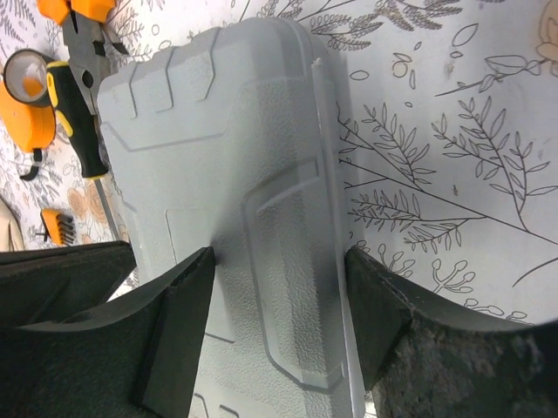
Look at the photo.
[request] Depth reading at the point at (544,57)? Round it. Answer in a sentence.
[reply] It's about 11 centimeters away.
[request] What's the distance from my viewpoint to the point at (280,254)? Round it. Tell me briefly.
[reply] Estimated at 13 centimeters.
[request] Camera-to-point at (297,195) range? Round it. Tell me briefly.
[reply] Depth: 12 centimeters.
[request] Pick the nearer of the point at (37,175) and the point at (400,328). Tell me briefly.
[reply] The point at (400,328), it seems.
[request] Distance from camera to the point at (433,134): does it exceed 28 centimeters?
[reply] no
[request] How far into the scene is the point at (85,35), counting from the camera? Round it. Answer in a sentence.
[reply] It's roughly 21 centimeters from the lens.
